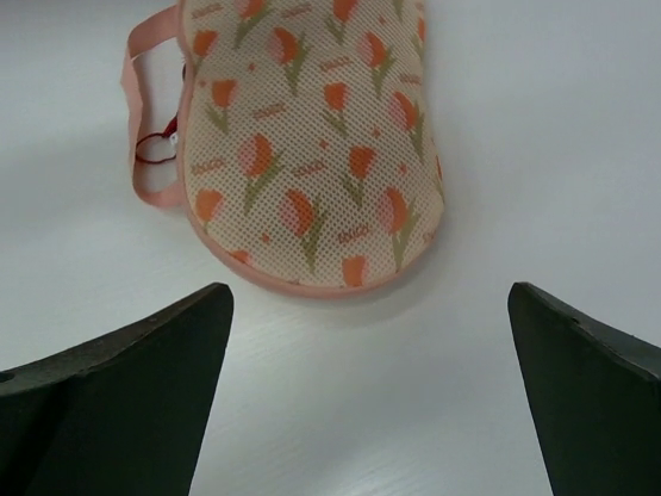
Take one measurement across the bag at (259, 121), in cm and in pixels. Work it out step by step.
Actual size ≈ 22.4 cm
Endpoints: (130, 134), (426, 106)
Size in the image = √((426 − 130)² + (134 − 106)²) = 297 px
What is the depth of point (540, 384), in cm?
12.5
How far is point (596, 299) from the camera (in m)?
0.365
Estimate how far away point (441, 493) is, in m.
0.328
